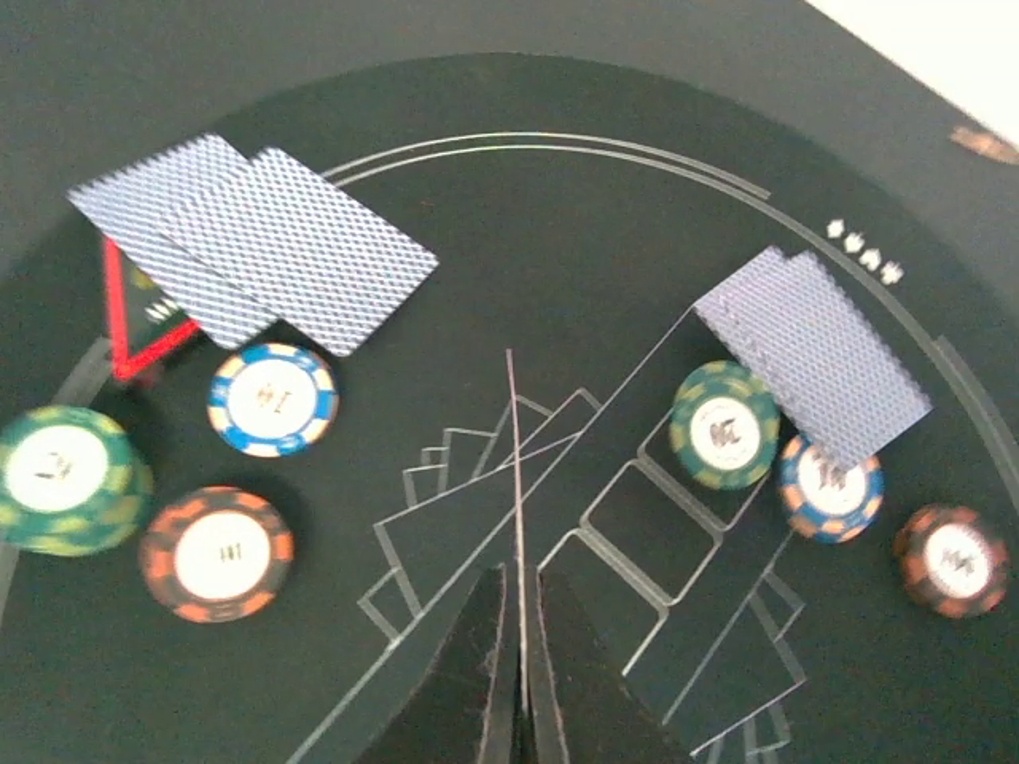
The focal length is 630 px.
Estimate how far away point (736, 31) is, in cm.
31.7
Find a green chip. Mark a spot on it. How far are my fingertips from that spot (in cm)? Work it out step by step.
Where the fingertips would meet: at (521, 600), depth ≈ 9.6 cm
Green chip: at (723, 425), depth ≈ 22.5 cm
Ahead = object depth − fingertip depth = 22.5 − 9.6 = 12.9 cm
Right of the fingertips ≈ 7.7 cm
Down from the fingertips ≈ -1.8 cm
Straight-line distance = √(ahead² + right² + down²) = √(12.9² + 7.7² + (-1.8)²) = 15.1 cm
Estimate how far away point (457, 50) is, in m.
0.285
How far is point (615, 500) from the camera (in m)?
0.232
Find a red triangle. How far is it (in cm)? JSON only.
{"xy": [129, 365], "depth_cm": 20.9}
